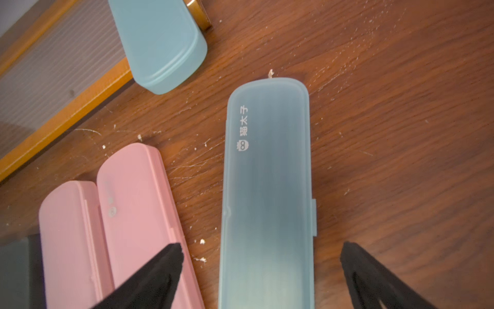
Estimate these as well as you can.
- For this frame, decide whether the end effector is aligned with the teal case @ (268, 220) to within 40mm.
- yes
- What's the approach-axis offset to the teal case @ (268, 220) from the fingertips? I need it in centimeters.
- 3.6cm
